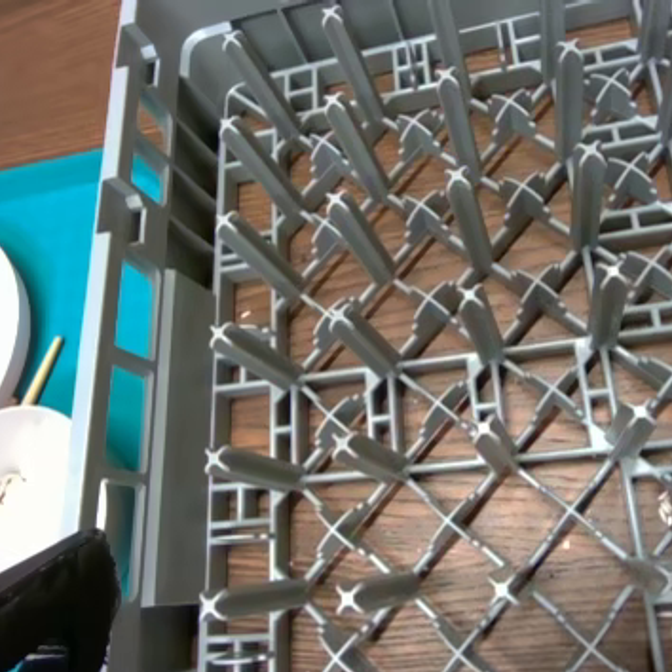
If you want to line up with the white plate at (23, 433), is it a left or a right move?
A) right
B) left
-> B
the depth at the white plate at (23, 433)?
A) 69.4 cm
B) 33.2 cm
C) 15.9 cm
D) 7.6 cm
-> B
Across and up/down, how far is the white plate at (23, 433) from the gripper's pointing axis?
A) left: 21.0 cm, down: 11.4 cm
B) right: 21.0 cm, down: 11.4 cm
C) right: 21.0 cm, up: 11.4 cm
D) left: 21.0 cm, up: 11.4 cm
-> A
